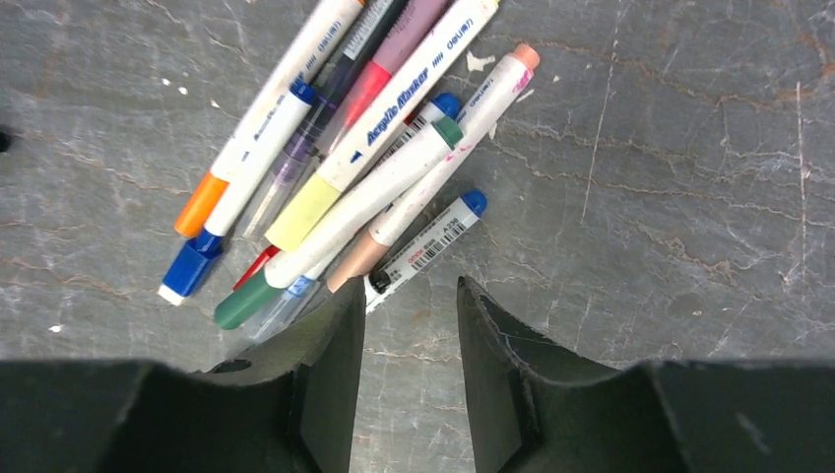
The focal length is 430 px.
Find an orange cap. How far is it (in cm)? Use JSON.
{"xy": [213, 186], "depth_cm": 16.9}
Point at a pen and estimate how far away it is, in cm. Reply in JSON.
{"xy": [335, 184], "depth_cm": 15.5}
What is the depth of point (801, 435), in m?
0.031
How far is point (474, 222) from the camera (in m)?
0.170
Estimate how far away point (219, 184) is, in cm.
16.9
